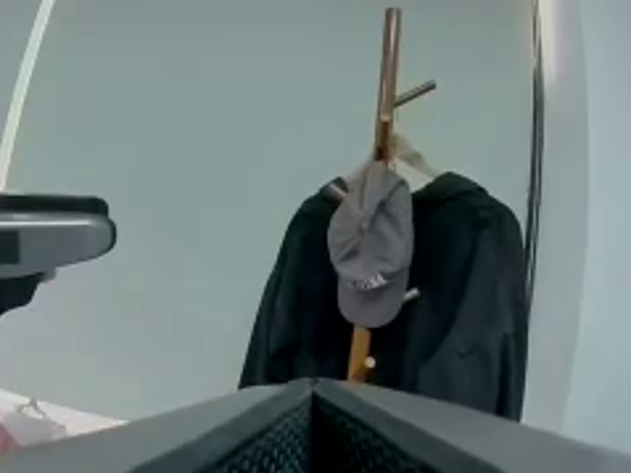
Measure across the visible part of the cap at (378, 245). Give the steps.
Real size ≈ 13.7 cm
Opposite edges: (328, 245), (413, 245)
Size in the image = 413 - 328 = 85 px
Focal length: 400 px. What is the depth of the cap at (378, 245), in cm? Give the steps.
Distance from the camera = focal length * real size / size in the image = 400 * 13.7 / 85 = 64.5 cm
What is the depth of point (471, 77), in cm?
128.2
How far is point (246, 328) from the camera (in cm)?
112.6
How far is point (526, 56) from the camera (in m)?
1.314
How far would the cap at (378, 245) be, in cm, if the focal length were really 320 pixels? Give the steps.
Distance from the camera = focal length * real size / size in the image = 320 * 13.7 / 85 = 51.6 cm
